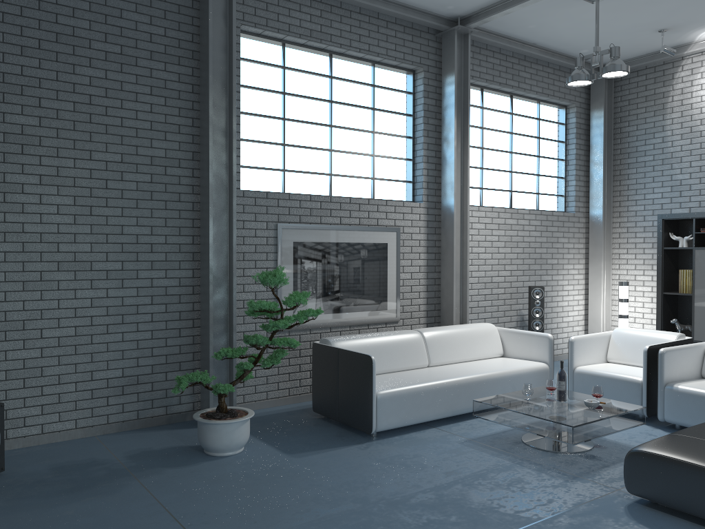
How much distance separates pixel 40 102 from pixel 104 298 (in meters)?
1.55

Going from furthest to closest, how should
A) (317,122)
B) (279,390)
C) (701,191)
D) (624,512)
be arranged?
1. (701,191)
2. (317,122)
3. (279,390)
4. (624,512)

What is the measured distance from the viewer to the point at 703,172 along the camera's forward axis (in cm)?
750

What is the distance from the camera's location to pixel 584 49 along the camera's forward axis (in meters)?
7.64

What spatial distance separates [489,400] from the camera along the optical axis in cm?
475

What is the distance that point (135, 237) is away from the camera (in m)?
4.97

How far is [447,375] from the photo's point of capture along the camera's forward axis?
529 cm

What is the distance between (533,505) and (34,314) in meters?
3.71

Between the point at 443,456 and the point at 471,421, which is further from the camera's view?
the point at 471,421

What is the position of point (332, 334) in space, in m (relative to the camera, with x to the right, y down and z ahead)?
(-0.20, 0.70, 6.11)

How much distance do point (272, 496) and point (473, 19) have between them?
5253 mm

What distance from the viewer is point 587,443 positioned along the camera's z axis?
15.2 ft

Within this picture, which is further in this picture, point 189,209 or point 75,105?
point 189,209

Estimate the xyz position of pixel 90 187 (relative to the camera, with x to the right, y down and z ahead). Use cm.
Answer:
(-204, -60, 476)

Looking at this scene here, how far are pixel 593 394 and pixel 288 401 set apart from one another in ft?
8.93

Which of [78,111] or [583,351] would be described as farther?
[583,351]

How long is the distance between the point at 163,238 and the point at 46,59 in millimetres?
1589

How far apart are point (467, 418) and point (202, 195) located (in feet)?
9.76

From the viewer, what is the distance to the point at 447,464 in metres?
4.18

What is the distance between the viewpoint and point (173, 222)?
515 centimetres

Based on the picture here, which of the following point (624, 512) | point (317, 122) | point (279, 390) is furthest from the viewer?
point (317, 122)

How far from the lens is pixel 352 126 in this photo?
6446 mm

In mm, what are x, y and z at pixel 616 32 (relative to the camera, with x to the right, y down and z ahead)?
(3048, -2682, 7047)
